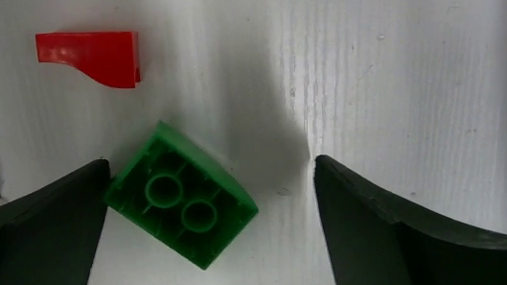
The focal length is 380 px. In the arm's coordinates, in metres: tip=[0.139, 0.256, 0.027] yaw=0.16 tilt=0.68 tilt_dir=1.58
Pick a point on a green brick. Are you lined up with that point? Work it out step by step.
Green brick: pixel (182, 196)
Where the gripper would land if lowered straight down: (211, 165)
Gap right in the image: about -0.012 m
Gap up in the image: about -0.004 m
Image right, in the arm's axes = (cos(yaw), sin(yaw)) = (cos(0.16), sin(0.16)) = (0.987, 0.159)
Image up, in the arm's axes = (-sin(yaw), cos(yaw)) = (-0.159, 0.987)
Move = gap right * image right + gap up * image up = -0.012 * (0.987, 0.159) + (-0.004) * (-0.159, 0.987) = (-0.011, -0.006) m
New position = tip + move = (0.139, 0.256) + (-0.011, -0.006) = (0.128, 0.250) m
Distance to move = sqrt((-0.011)^2 + (-0.006)^2) = 0.013 m
Lined up (within 0.02 m)? 0.013 < 0.02, so yes
